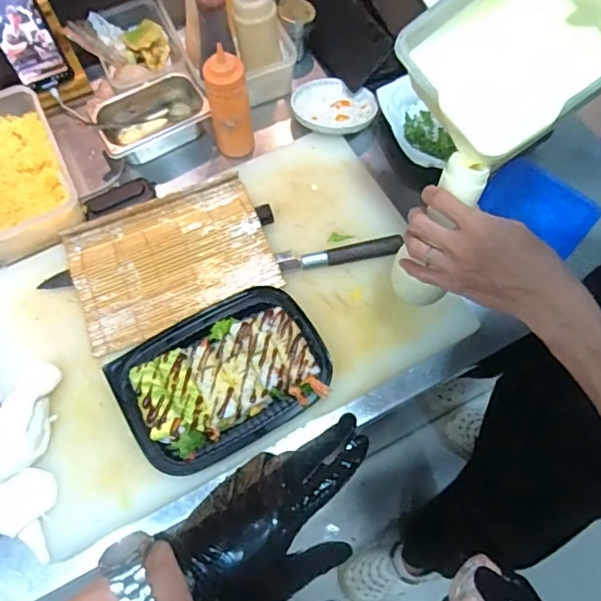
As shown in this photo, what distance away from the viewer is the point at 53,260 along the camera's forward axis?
73.7 cm

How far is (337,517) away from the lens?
1.39 meters

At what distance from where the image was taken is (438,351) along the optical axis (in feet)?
2.29

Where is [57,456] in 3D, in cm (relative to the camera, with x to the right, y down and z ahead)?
(-29.5, 18.9, 63.9)

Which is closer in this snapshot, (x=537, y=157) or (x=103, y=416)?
(x=103, y=416)

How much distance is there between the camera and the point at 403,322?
2.319ft

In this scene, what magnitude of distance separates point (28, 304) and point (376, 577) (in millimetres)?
1012

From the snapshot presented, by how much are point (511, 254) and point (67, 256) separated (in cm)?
58.5

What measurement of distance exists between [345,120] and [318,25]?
17.6cm

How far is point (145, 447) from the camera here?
24.43 inches

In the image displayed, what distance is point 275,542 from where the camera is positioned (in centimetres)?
35.3

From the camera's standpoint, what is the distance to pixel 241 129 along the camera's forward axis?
0.78 m

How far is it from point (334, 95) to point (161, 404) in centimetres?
55.0

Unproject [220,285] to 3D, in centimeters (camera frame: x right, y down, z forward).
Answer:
(-10.9, -2.0, 71.7)

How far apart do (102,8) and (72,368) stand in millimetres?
567

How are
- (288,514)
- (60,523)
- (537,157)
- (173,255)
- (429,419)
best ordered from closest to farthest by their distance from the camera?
(288,514) → (60,523) → (173,255) → (537,157) → (429,419)

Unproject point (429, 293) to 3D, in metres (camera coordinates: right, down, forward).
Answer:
(0.142, -0.007, 0.582)

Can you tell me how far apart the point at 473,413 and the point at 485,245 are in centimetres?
104.1

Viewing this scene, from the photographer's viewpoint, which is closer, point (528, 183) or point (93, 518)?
point (93, 518)

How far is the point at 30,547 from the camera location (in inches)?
23.72

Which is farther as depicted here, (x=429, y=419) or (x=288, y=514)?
(x=429, y=419)

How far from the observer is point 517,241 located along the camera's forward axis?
0.45 meters

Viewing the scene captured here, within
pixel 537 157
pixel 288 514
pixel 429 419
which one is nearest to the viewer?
pixel 288 514
